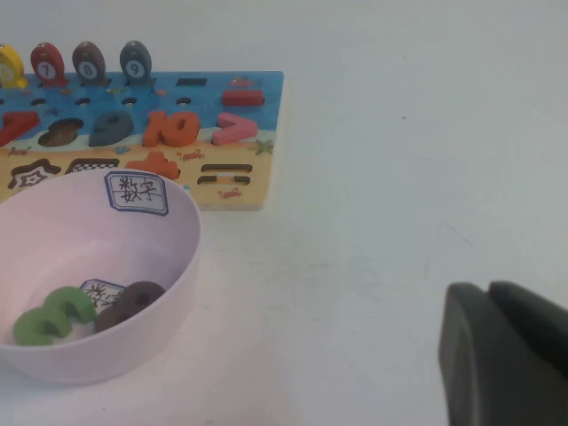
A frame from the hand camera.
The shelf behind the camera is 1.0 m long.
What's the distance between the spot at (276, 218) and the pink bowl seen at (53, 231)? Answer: around 12.8 cm
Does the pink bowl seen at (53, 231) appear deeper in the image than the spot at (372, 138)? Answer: no
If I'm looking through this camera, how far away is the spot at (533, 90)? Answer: around 42.1 cm
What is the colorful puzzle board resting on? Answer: The white table.
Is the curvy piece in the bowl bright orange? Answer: No, it's green.
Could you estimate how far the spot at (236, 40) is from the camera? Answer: around 52.7 cm
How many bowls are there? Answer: There is one bowl.
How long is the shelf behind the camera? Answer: 1.0 m
